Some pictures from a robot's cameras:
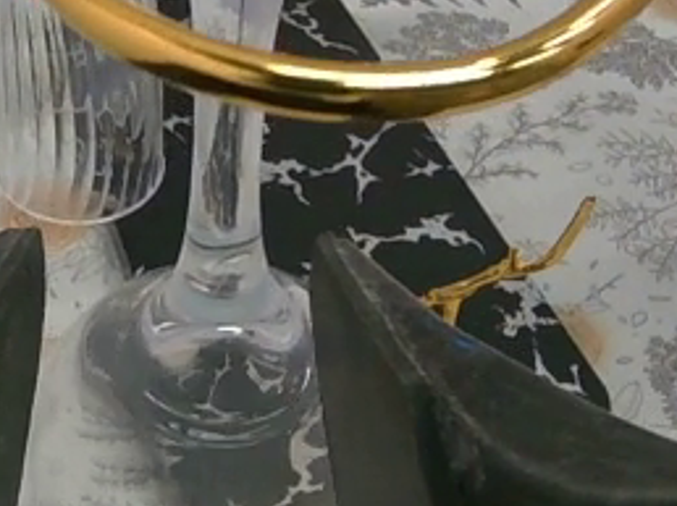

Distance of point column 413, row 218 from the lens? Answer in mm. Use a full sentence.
Relative to the camera, point column 413, row 218 sits at a depth of 403 millimeters.
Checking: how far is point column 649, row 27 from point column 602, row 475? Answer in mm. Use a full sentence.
The 3D distance between point column 649, row 27 and point column 602, row 475 comes to 512 millimeters.
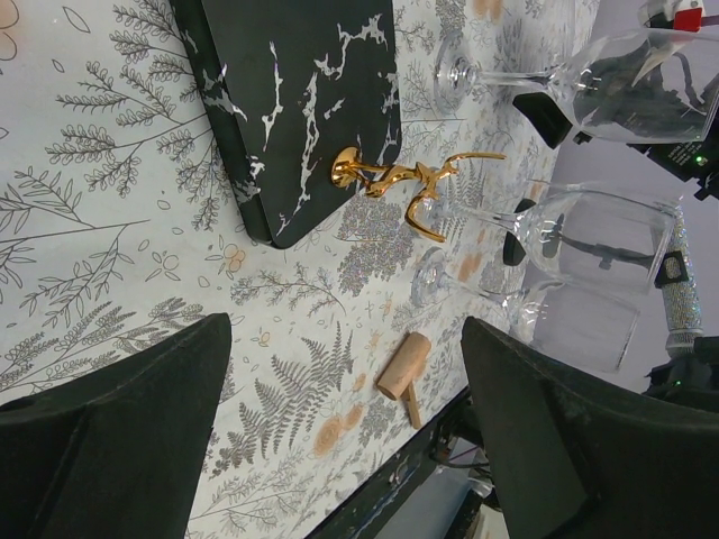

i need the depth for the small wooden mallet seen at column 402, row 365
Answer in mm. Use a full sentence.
The distance from the camera to the small wooden mallet seen at column 402, row 365 comes out to 456 millimeters.
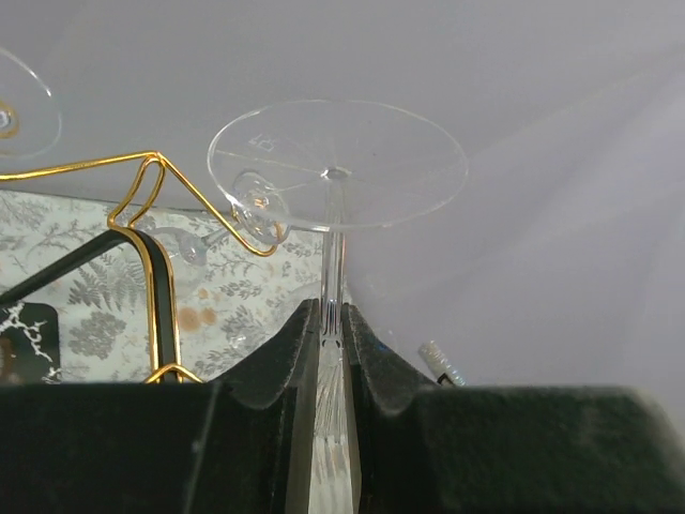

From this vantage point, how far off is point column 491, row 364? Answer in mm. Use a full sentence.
From the lens, point column 491, row 364 is about 934 millimeters away.
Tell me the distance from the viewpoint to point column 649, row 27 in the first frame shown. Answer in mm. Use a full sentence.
The photo places point column 649, row 27 in the first frame shown at a depth of 544 millimeters.
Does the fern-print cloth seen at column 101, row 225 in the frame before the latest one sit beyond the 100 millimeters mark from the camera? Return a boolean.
true
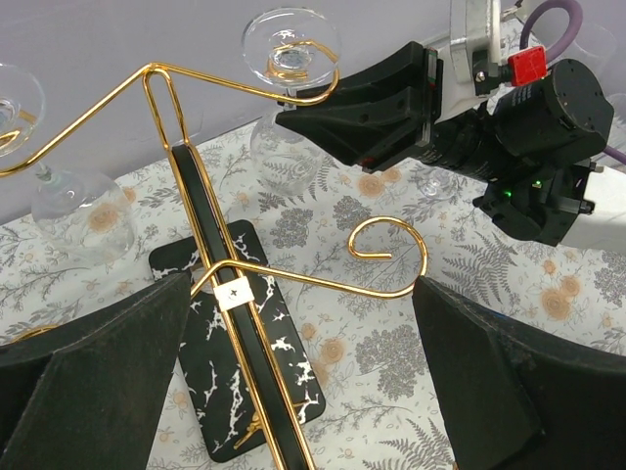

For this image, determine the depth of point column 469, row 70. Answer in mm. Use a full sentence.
Point column 469, row 70 has a depth from the camera of 237 millimeters.
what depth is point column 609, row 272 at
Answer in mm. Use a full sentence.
In this image, the depth of point column 609, row 272 is roughly 575 millimeters.
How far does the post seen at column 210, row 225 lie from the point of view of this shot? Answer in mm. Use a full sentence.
The post seen at column 210, row 225 lies at roughly 231 millimeters from the camera.
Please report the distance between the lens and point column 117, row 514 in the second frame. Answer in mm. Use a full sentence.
The distance between the lens and point column 117, row 514 in the second frame is 79 millimeters.
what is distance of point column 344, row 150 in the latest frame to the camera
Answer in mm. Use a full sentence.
The estimated depth of point column 344, row 150 in the latest frame from the camera is 337 millimeters.
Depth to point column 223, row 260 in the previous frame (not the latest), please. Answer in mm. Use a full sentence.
The z-distance from the camera to point column 223, row 260 in the previous frame (not the latest) is 741 millimeters.
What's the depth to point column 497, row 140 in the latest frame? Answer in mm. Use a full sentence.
Along the camera's viewing axis, point column 497, row 140 in the latest frame is 322 millimeters out.
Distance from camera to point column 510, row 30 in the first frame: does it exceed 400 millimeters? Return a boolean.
true
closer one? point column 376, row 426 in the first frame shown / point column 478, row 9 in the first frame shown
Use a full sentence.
Depth-wise, of point column 376, row 426 in the first frame shown and point column 478, row 9 in the first frame shown, the nearer is point column 376, row 426 in the first frame shown.
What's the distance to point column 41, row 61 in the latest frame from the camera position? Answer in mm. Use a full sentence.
The camera sees point column 41, row 61 in the latest frame at a depth of 368 millimeters.
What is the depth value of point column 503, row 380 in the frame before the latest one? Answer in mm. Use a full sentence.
The depth at point column 503, row 380 in the frame before the latest one is 918 millimeters.
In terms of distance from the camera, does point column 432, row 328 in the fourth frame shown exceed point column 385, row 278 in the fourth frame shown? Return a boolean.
false
